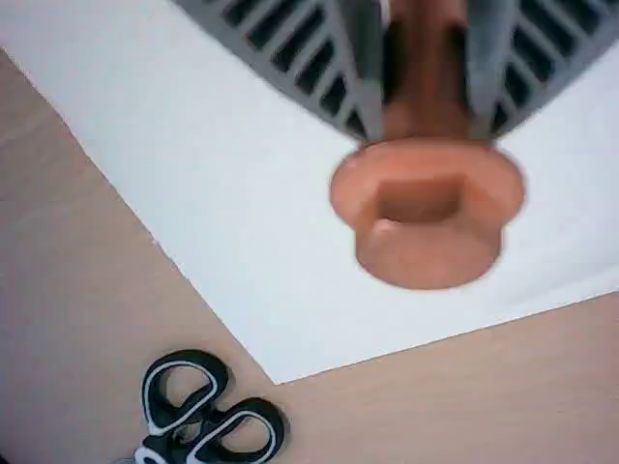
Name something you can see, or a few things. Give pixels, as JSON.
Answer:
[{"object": "sleeve", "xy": [426, 213]}]

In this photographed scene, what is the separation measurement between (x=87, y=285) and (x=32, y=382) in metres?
0.066

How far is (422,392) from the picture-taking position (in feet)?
0.868

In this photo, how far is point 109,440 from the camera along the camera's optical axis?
0.260 m

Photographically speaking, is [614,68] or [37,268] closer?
[614,68]

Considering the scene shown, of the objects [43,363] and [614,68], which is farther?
[43,363]

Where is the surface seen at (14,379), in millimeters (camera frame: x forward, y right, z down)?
(266, -179, 90)

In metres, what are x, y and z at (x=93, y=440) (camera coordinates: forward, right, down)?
(0.258, -0.127, 0.122)

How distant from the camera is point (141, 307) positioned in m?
0.273

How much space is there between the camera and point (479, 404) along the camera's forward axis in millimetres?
262

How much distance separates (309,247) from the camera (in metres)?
0.243

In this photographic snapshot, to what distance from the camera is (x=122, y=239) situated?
264 mm

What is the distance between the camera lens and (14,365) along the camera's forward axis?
0.269 metres

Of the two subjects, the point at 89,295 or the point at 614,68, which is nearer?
the point at 614,68

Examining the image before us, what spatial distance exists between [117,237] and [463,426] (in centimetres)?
24.0

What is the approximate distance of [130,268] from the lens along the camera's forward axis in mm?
268

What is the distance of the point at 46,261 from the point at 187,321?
96 mm
